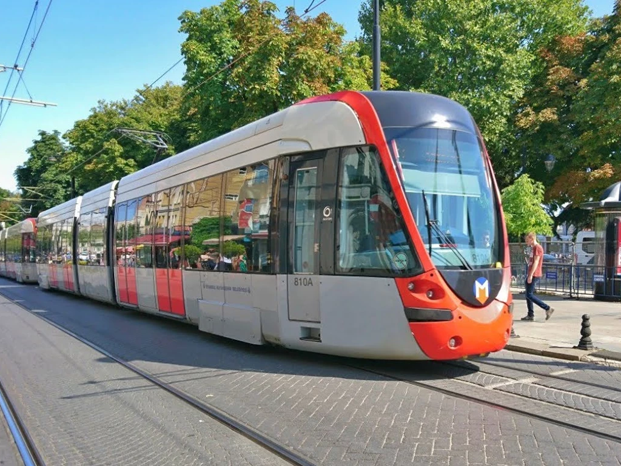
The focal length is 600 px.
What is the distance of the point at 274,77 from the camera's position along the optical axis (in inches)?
792

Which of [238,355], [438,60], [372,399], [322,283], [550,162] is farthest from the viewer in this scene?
[438,60]

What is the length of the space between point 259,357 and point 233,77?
14035 mm

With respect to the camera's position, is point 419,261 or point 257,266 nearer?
point 419,261

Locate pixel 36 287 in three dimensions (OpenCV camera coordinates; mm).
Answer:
(-13944, 2766, 30713)

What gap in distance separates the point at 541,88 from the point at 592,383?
23.3 metres

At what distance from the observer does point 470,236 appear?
744 cm

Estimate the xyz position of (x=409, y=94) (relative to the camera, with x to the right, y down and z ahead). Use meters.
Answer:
(1.32, -1.85, 7.96)

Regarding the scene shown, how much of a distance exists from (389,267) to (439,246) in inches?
26.0

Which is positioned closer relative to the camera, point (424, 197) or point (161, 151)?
point (424, 197)

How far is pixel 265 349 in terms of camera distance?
976cm

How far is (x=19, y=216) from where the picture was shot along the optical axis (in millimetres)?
79422

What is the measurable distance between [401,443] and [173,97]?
163 feet

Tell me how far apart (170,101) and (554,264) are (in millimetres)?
39033

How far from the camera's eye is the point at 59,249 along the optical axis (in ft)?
74.7

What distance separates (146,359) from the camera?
9406 millimetres

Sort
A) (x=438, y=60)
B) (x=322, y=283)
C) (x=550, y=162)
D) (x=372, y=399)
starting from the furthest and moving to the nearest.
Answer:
1. (x=438, y=60)
2. (x=550, y=162)
3. (x=322, y=283)
4. (x=372, y=399)

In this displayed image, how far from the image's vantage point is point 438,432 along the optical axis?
5.36 metres

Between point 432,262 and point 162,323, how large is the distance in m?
8.69

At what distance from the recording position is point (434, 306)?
6.95 metres

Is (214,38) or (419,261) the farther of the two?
(214,38)

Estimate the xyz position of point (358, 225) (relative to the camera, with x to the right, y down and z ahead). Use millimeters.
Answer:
(607, -95, 7501)

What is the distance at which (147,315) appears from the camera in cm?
1593
